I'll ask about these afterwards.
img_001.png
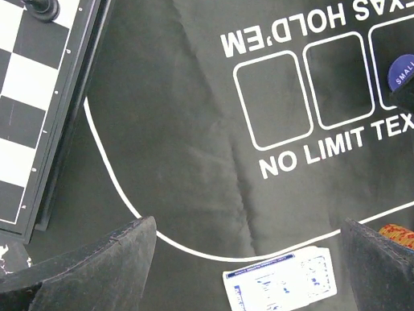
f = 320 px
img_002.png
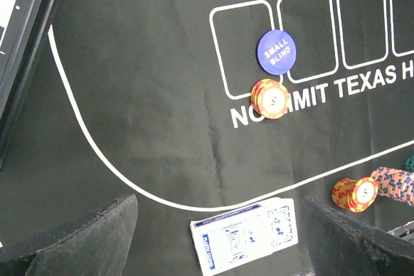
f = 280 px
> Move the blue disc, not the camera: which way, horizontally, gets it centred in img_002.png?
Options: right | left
left
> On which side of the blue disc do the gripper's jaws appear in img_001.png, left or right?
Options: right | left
left
